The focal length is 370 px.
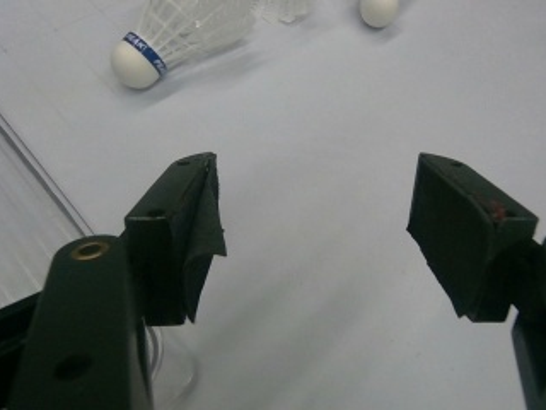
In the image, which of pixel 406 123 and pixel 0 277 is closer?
pixel 0 277

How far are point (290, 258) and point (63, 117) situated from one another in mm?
146

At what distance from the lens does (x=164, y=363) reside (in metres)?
0.16

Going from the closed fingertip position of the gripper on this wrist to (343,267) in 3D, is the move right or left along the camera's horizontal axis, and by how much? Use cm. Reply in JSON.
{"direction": "right", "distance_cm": 2.3}

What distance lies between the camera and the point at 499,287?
0.08m

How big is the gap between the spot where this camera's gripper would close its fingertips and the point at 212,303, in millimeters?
89

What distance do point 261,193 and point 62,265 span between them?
0.13 meters

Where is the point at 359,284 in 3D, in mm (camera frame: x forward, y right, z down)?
(178, 42, 39)

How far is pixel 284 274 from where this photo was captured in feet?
0.59

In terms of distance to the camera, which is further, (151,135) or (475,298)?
(151,135)

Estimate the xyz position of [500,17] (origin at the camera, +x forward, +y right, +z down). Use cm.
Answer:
(27.3, 17.6, -14.4)

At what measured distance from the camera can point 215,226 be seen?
0.315 ft

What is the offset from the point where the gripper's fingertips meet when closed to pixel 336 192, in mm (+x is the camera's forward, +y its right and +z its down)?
(92, 23, -2)

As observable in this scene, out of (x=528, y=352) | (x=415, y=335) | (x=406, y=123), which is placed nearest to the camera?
(x=528, y=352)

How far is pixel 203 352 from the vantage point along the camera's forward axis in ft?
0.53

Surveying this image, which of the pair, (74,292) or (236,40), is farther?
(236,40)

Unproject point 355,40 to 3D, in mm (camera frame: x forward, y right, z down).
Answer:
(251, 57, -113)

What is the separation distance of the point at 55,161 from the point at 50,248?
0.05 metres

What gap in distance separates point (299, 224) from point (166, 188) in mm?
108

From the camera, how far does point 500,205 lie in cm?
7.8

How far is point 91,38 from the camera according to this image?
0.772ft

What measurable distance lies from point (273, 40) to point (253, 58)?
0.073 ft

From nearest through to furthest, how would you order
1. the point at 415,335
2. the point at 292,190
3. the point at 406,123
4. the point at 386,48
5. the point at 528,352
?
1. the point at 528,352
2. the point at 415,335
3. the point at 292,190
4. the point at 406,123
5. the point at 386,48

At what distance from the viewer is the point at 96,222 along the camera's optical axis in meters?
0.18

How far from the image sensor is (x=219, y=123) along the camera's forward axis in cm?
21.3

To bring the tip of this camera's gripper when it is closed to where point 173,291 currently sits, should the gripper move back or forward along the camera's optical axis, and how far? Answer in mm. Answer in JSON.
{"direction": "back", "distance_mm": 24}

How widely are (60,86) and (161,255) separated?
18.6 cm
